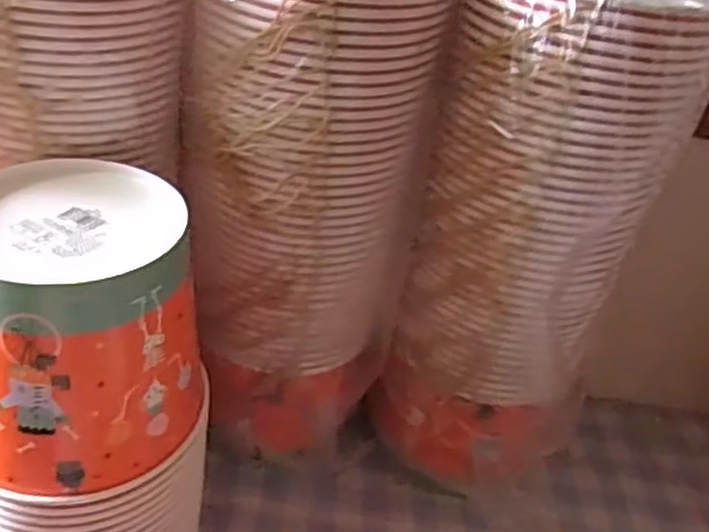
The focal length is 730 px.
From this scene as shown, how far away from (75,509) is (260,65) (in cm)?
27.7

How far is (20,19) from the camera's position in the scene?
400mm

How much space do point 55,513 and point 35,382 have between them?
9.2cm

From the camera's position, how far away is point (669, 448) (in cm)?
77.5

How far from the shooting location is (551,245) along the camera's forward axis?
1.553ft

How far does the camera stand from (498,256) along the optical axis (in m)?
0.50

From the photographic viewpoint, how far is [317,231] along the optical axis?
0.49 meters

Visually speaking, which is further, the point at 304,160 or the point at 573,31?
the point at 304,160

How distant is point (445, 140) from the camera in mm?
488

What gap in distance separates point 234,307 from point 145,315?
15.8 cm

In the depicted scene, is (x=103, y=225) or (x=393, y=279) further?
(x=393, y=279)

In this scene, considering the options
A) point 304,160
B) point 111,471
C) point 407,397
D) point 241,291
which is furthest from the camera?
point 407,397

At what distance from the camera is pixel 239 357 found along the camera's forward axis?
0.56 m

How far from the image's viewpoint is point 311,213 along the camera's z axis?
1.560 feet

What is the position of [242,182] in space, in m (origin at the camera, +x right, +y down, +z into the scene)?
(-0.073, -0.055, 0.468)

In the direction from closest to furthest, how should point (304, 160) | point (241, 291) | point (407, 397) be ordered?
point (304, 160) → point (241, 291) → point (407, 397)

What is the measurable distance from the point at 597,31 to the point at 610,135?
2.42 inches

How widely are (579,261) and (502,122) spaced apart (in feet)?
0.34

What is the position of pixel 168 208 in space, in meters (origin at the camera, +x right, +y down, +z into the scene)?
(-0.108, -0.034, 0.415)

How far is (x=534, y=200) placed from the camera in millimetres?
468

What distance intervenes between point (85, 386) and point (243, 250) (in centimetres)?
16.1

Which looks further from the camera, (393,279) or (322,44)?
(393,279)

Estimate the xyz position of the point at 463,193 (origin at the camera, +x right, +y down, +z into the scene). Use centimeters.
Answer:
(7.2, -4.9, 49.3)
